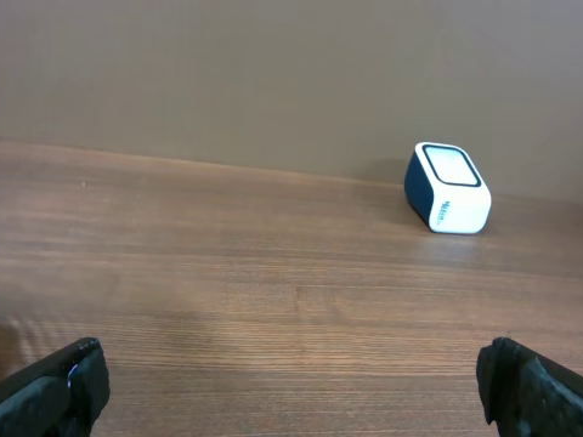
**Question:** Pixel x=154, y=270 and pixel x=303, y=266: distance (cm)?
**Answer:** They're about 15.0 cm apart.

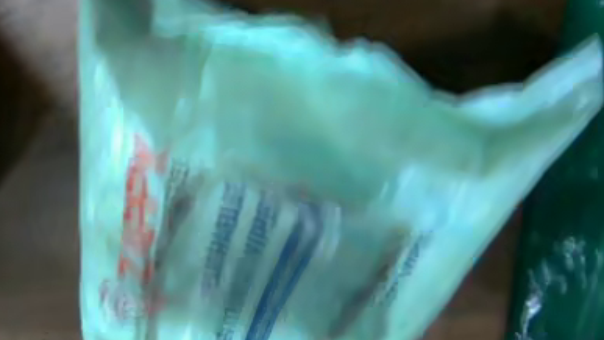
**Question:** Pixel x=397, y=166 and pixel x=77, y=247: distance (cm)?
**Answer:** They're about 10.0 cm apart.

